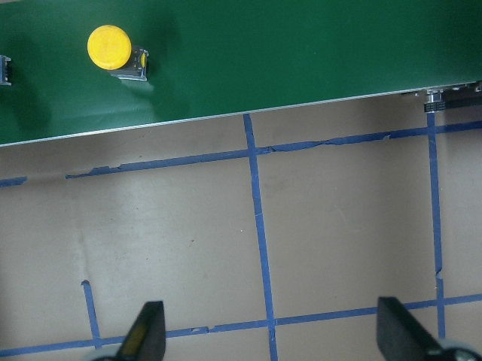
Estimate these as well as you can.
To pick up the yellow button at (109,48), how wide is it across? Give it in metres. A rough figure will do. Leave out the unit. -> 0.04
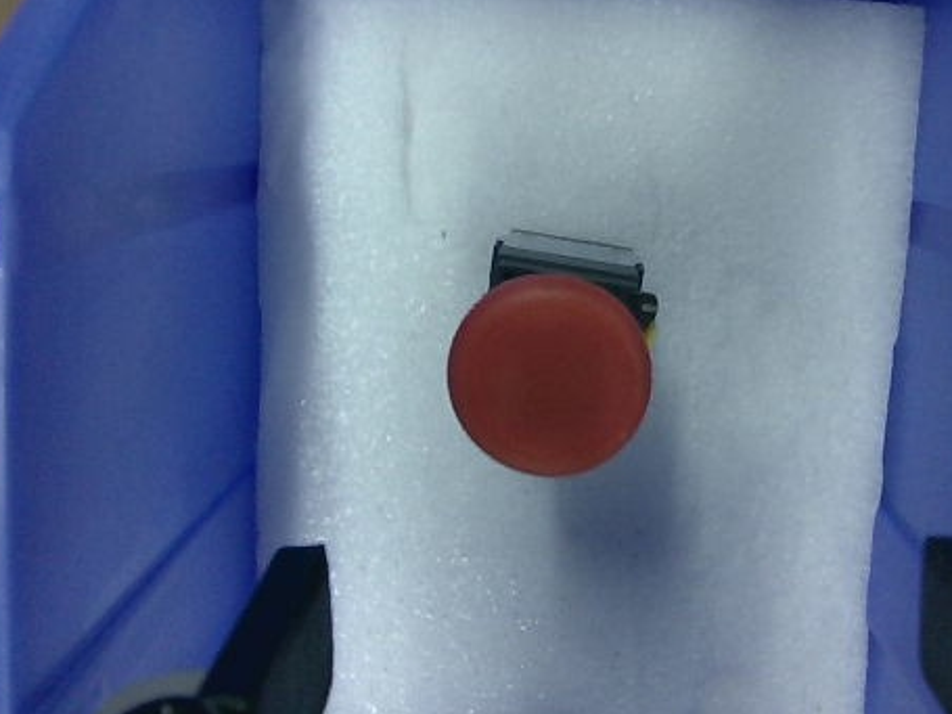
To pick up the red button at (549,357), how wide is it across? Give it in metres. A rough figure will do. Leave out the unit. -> 0.04
